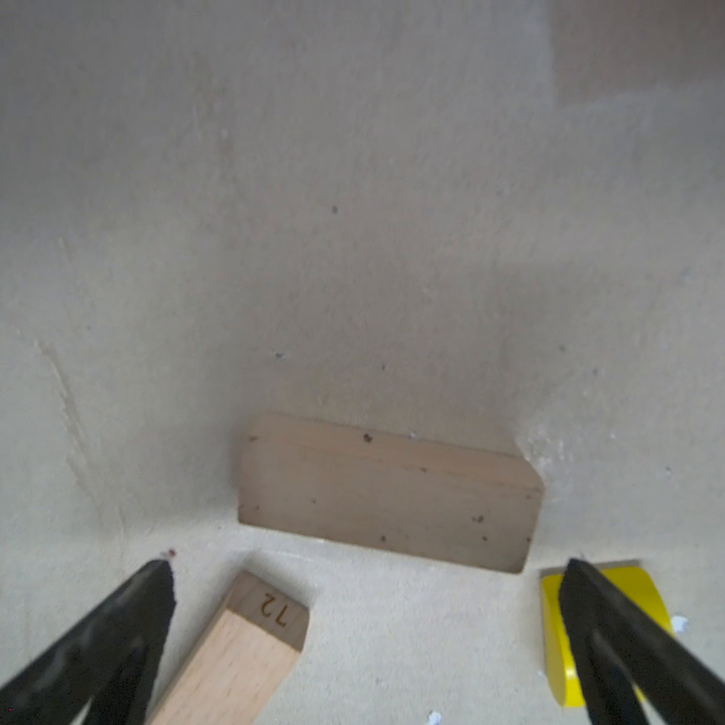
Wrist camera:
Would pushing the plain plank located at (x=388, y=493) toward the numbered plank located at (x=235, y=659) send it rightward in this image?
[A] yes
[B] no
B
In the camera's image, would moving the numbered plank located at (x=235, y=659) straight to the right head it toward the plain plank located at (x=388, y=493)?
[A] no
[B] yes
B
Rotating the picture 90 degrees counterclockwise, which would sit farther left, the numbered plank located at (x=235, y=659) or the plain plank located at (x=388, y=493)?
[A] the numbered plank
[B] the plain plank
B
